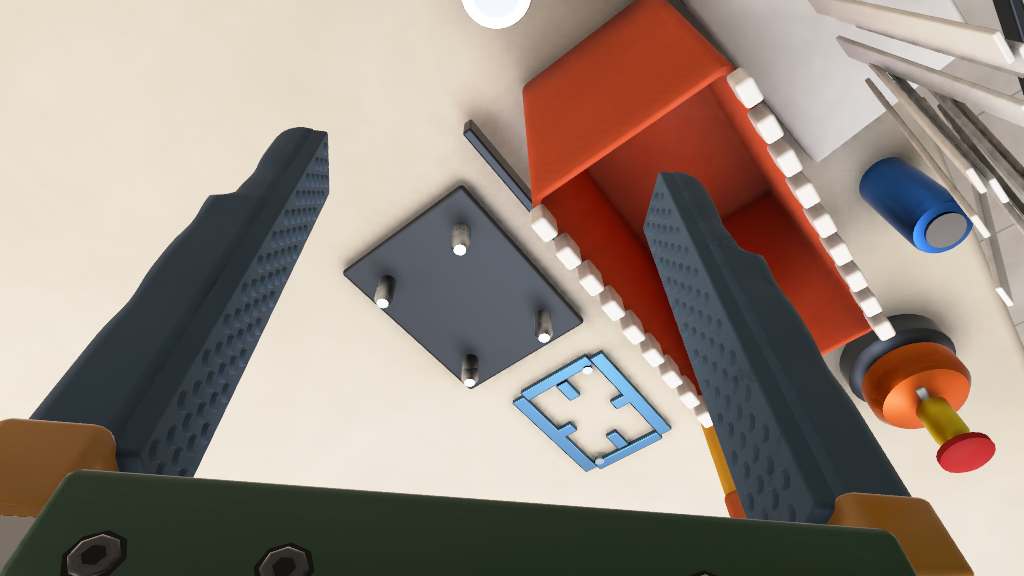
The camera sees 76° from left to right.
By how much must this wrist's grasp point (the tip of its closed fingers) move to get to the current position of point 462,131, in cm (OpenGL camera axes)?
(-3.4, 9.7, -35.8)

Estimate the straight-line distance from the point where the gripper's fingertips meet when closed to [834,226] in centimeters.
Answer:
24.6

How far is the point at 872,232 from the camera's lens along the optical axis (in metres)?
0.583

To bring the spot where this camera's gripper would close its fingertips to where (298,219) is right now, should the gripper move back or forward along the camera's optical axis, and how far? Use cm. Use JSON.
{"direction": "back", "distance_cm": 3.0}

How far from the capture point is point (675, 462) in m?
0.749

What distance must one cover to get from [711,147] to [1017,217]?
242mm

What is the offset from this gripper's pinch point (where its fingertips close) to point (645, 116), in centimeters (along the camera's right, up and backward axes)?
(7.1, 5.8, -16.1)

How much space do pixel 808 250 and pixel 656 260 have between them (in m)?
0.365

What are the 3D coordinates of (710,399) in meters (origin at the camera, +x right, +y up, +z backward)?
(0.035, -0.020, -0.116)

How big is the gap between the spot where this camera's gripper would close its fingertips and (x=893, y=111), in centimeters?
30.9

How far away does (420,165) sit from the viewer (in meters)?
0.540

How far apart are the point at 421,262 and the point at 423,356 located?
118mm

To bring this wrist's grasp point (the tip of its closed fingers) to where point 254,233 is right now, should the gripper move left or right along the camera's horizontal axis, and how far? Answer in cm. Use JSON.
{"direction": "left", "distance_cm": 4.1}

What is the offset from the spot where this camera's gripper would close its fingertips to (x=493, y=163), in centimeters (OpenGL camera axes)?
(-0.9, 6.8, -33.8)

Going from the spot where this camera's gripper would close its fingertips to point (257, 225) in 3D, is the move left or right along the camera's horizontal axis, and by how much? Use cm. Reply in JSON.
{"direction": "left", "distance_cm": 4.1}

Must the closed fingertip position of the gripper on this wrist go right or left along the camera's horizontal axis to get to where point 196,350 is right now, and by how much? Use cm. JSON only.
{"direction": "left", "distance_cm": 3.8}

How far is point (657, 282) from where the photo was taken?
0.536 meters

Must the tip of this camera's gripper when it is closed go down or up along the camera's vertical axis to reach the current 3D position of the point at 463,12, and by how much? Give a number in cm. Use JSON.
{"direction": "up", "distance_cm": 17.1}

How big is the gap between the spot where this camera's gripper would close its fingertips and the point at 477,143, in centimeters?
34.0

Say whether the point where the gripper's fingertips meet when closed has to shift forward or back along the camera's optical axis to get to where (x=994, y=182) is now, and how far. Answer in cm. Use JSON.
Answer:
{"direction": "forward", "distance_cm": 11.8}
